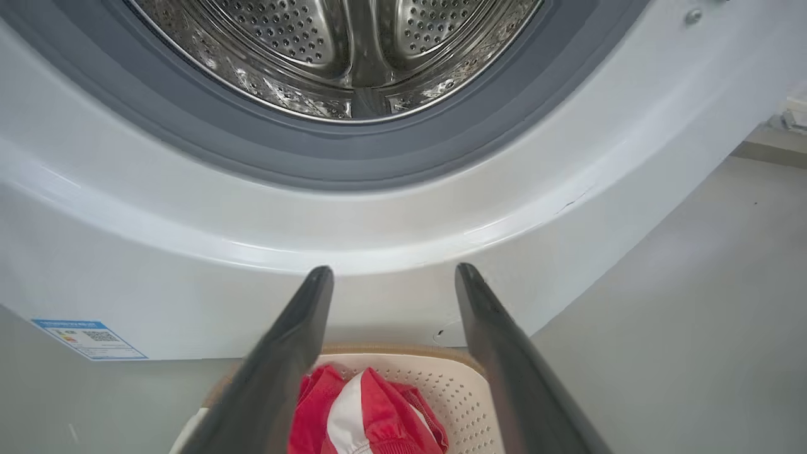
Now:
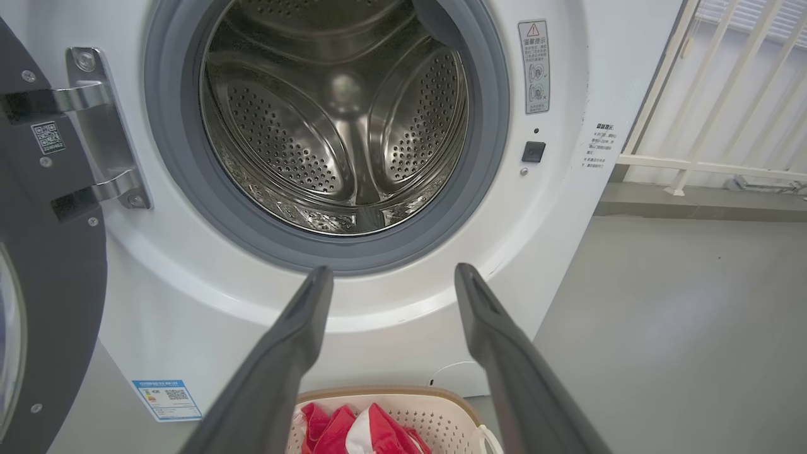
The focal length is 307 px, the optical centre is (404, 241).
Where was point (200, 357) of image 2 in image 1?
[119, 297]
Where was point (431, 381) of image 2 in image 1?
[440, 331]
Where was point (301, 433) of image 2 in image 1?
hidden
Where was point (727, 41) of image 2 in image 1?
out of view
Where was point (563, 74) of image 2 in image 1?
out of view
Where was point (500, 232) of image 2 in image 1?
[605, 139]
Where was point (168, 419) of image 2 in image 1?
[103, 358]
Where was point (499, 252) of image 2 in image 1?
[590, 173]
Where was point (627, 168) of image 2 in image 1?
hidden
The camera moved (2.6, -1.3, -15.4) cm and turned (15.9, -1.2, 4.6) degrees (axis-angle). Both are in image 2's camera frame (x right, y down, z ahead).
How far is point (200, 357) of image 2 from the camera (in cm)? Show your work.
In image 1: (119, 297)
Lens distortion: too large to triangulate
Estimated depth ≈ 39.7 cm
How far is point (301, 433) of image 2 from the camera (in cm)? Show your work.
In image 1: hidden, so can't triangulate
Estimated depth ≈ 40.4 cm
